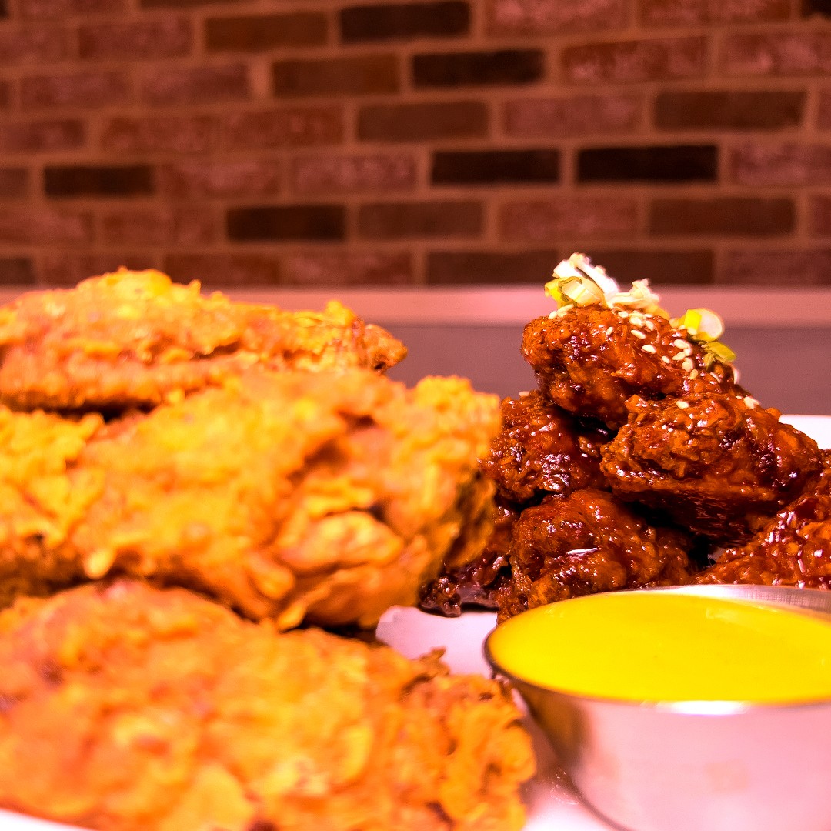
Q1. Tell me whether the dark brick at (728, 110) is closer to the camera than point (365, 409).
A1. No

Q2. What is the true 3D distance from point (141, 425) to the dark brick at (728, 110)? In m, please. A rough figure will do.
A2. ~1.19 metres

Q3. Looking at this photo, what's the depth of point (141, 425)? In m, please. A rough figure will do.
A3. ~0.83 metres

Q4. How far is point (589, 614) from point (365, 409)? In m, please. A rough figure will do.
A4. ~0.23 metres

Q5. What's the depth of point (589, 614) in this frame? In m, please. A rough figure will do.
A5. ~0.92 metres

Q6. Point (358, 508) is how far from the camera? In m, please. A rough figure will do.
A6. ~0.80 metres

